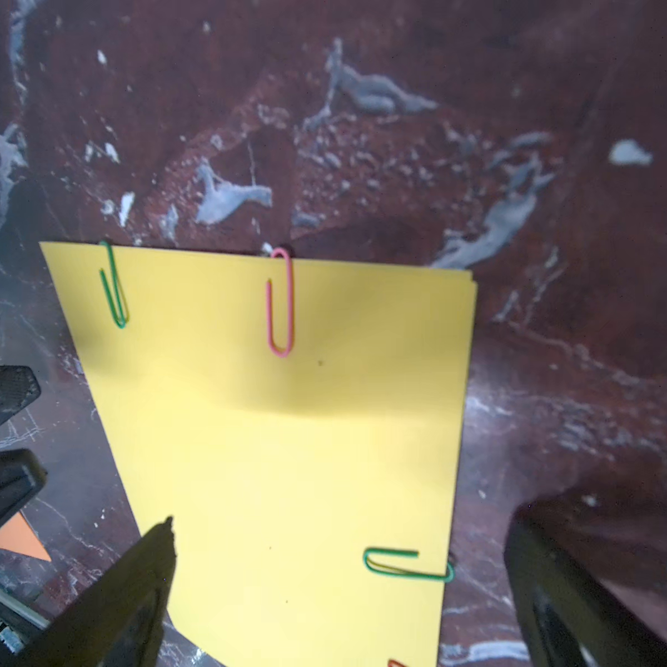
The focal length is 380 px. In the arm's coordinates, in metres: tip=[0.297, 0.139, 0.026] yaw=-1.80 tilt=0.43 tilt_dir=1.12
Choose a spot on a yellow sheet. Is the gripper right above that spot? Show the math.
Yellow sheet: pixel (296, 457)
Where the gripper would land: (369, 489)
Offset right in the picture ≈ -0.025 m
Offset up in the picture ≈ 0.002 m
Picture right, in the arm's axes = (cos(yaw), sin(yaw)) = (cos(-1.80), sin(-1.80)) = (-0.227, -0.974)
Picture up, in the arm's axes = (-sin(yaw), cos(yaw)) = (0.974, -0.227)
Move = offset right · picture right + offset up · picture up = -0.025 · (-0.227, -0.974) + 0.002 · (0.974, -0.227) = (0.008, 0.024) m
Goal = tip + move = (0.297, 0.139) + (0.008, 0.024) = (0.305, 0.163) m
Distance to move = √(0.008² + 0.024²) = 0.025 m
Lined up (within 0.02 m)? 0.025 ≥ 0.02, so no
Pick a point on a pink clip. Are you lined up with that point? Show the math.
Pink clip: pixel (278, 253)
Where the gripper would land: (369, 489)
Offset right in the picture ≈ -0.027 m
Offset up in the picture ≈ 0.063 m
Picture right, in the arm's axes = (cos(yaw), sin(yaw)) = (cos(-1.80), sin(-1.80)) = (-0.227, -0.974)
Picture up, in the arm's axes = (-sin(yaw), cos(yaw)) = (0.974, -0.227)
Move = offset right · picture right + offset up · picture up = -0.027 · (-0.227, -0.974) + 0.063 · (0.974, -0.227) = (0.067, 0.012) m
Goal = tip + move = (0.297, 0.139) + (0.067, 0.012) = (0.364, 0.151) m
Distance to move = √(0.067² + 0.012²) = 0.068 m
Lined up (within 0.02 m)? 0.068 ≥ 0.02, so no
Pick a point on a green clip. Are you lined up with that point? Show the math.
Green clip: pixel (377, 568)
Where the gripper would land: (369, 489)
Offset right in the picture ≈ 0.003 m
Offset up in the picture ≈ -0.031 m
Picture right, in the arm's axes = (cos(yaw), sin(yaw)) = (cos(-1.80), sin(-1.80)) = (-0.227, -0.974)
Picture up, in the arm's axes = (-sin(yaw), cos(yaw)) = (0.974, -0.227)
Move = offset right · picture right + offset up · picture up = 0.003 · (-0.227, -0.974) + (-0.031) · (0.974, -0.227) = (-0.031, 0.004) m
Goal = tip + move = (0.297, 0.139) + (-0.031, 0.004) = (0.266, 0.143) m
Distance to move = √((-0.031)² + 0.004²) = 0.031 m
Lined up (within 0.02 m)? 0.031 ≥ 0.02, so no
